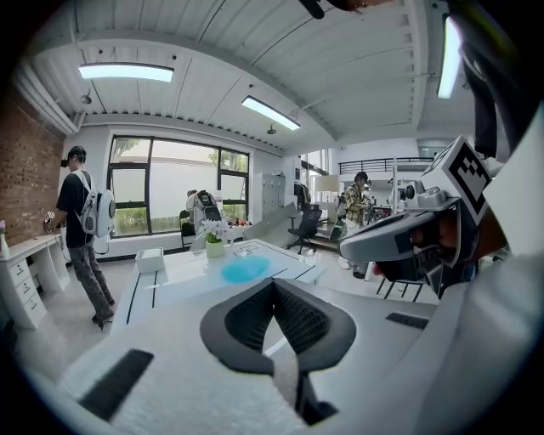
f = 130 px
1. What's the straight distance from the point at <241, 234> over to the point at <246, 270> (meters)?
3.09 meters
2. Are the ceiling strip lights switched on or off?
Switched on
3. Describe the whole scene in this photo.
A wide fisheye view shows a bright, white-ceilinged workspace with a brick wall, large windows and strip lights. Several people stand around the room, including one at a white desk with drawers on the left. Dark gripper fingers are in the foreground, in front of a pale table with a potted plant on it.
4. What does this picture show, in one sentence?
It shows a fisheye view past a gripper's dark fingers into a bright indoor workspace where people are standing near desks and equipment.
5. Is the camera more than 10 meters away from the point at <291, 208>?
no
